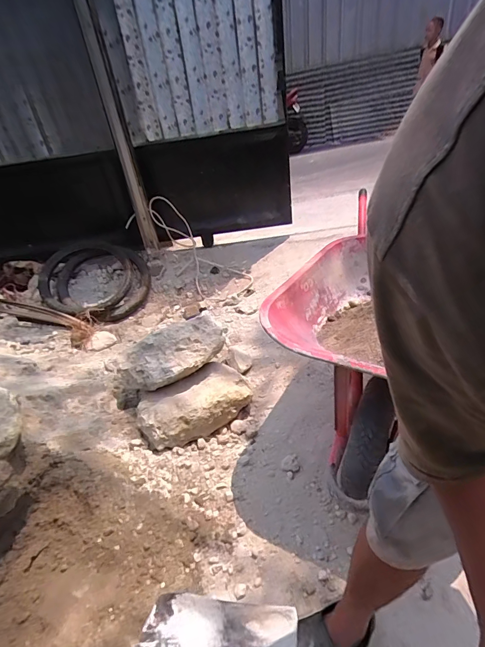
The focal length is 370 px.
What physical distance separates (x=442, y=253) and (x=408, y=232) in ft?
0.072

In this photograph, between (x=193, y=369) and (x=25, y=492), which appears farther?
(x=193, y=369)

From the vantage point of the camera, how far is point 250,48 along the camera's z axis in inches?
69.76

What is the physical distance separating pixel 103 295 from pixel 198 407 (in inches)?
50.34

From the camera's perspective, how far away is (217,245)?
2.445m

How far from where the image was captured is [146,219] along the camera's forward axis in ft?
7.205

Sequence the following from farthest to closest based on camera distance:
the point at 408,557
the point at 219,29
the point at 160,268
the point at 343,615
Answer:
the point at 160,268, the point at 219,29, the point at 343,615, the point at 408,557

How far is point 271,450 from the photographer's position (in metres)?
1.238

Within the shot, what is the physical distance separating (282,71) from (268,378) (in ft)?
5.050

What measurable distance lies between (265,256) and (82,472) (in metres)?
1.616

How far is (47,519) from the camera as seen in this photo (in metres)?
1.034

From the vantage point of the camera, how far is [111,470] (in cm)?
110.5

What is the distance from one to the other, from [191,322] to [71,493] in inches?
25.35

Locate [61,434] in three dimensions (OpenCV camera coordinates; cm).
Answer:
(-58.8, 36.0, 119.6)

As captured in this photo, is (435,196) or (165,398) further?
(165,398)

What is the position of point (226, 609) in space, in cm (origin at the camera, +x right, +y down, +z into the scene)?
(-2.9, 51.6, 66.5)

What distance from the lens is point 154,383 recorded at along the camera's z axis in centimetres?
124.0

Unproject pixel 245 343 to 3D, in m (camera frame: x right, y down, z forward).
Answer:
(0.015, 0.091, 1.713)

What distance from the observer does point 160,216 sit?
222.8cm

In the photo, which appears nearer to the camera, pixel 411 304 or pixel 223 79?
pixel 411 304

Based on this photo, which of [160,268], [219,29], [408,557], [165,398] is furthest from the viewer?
[160,268]

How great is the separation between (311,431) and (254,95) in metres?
1.682

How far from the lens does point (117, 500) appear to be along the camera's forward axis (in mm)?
1049
